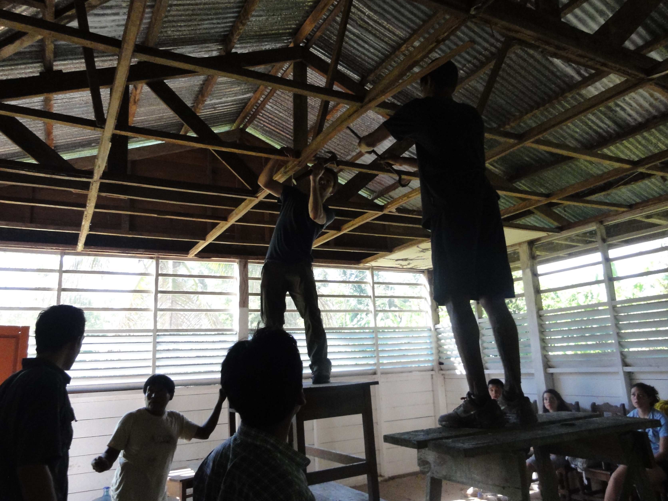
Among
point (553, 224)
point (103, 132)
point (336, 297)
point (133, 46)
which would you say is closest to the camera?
point (133, 46)

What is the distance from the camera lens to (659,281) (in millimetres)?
5841

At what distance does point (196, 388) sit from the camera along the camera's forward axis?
6763 mm

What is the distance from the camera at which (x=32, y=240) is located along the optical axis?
6.12 m

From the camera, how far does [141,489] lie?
11.0 feet

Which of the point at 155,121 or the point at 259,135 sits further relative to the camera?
the point at 259,135

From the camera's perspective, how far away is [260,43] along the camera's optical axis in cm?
503

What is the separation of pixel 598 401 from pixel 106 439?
6321mm

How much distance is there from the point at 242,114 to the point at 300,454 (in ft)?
19.6

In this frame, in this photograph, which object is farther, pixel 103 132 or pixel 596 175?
pixel 596 175

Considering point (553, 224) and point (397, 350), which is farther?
point (397, 350)

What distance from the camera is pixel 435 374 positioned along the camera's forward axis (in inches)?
346

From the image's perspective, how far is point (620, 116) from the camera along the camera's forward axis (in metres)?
4.78

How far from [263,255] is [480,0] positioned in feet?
18.7

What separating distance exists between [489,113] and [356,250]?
3070 mm

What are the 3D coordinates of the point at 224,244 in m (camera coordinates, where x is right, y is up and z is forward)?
(-1.64, 0.09, 7.30)

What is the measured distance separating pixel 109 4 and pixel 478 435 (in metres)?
3.60

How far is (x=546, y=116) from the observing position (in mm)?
5020

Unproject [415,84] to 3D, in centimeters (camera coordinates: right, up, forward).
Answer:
(83, 169, 500)

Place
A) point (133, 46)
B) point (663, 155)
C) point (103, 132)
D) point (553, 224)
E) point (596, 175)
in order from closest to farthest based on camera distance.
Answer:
point (133, 46), point (103, 132), point (663, 155), point (596, 175), point (553, 224)

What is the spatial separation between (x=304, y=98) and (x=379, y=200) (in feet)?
11.6

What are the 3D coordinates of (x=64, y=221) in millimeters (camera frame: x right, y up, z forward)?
(-3404, 363, 6137)

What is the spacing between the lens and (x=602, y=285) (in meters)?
6.45
